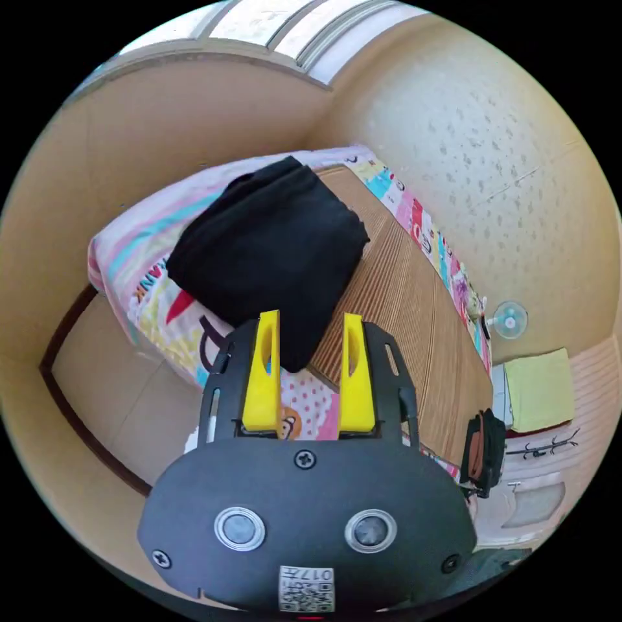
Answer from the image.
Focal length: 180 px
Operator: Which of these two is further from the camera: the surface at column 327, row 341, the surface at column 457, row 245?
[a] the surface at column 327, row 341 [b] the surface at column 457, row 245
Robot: b
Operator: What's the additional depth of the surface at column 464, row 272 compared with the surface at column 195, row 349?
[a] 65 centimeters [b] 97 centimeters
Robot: b
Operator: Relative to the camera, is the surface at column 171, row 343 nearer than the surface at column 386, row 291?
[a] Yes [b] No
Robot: a
